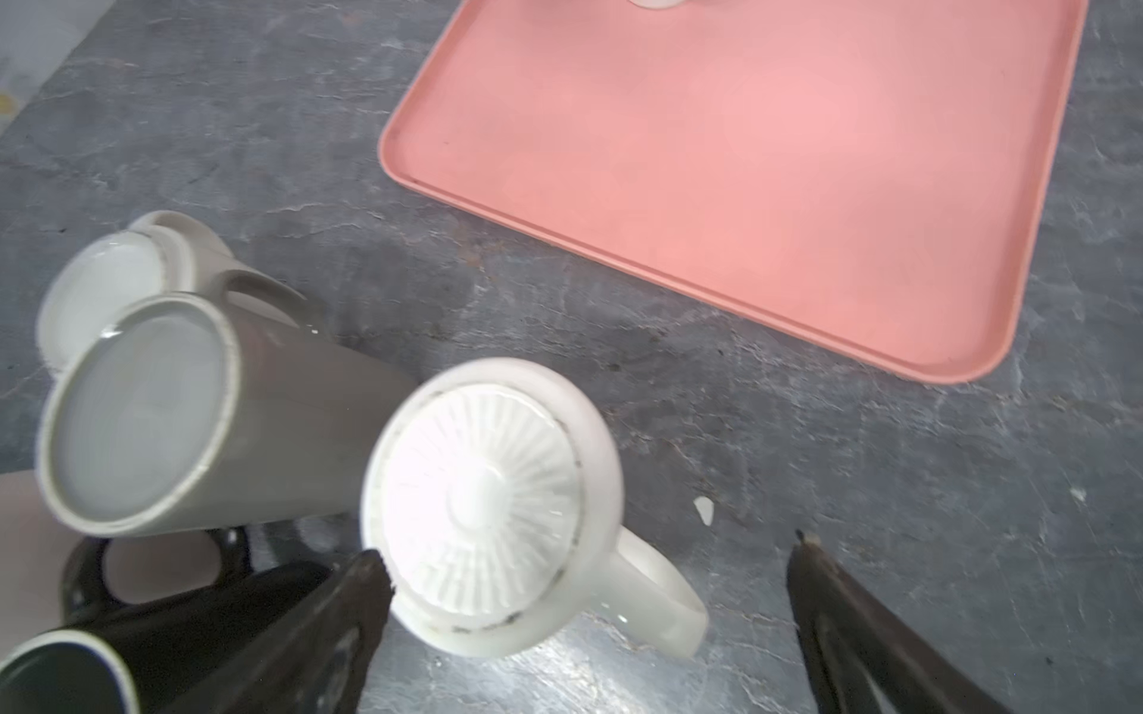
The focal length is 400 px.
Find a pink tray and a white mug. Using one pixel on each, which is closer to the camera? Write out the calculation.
Pink tray: at (799, 159), depth ≈ 24.1 cm
White mug: at (494, 477), depth ≈ 13.2 cm
Depths: 13.2 < 24.1
Closer: white mug
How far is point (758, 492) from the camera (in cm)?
20.1
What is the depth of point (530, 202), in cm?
26.2
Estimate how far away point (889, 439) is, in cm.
19.8
